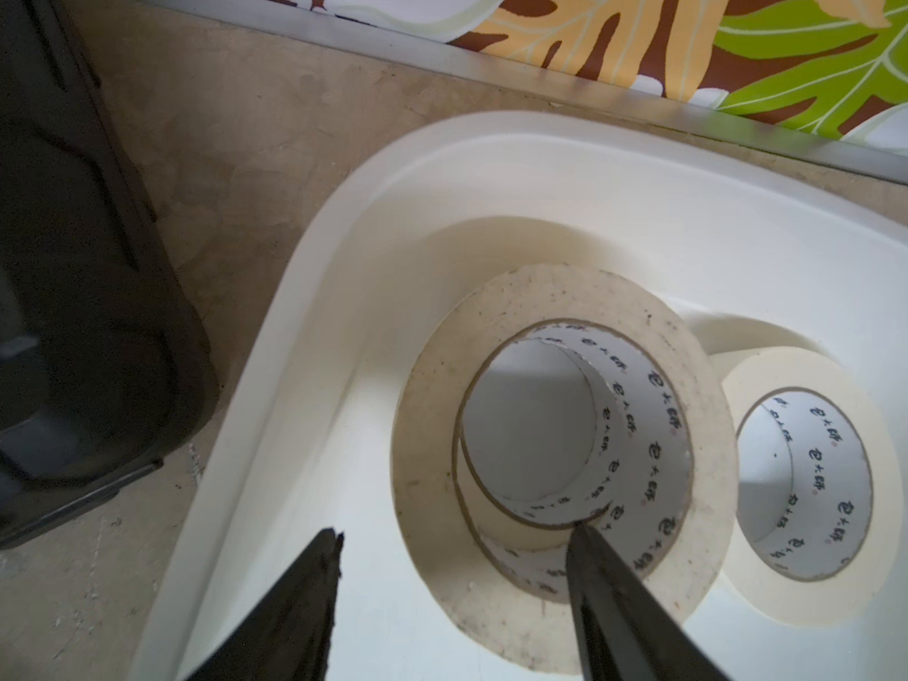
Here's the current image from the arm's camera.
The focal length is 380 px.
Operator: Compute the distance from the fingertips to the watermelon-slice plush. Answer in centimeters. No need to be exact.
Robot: Watermelon-slice plush not found
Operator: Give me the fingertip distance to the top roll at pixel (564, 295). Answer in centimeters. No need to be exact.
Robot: 8
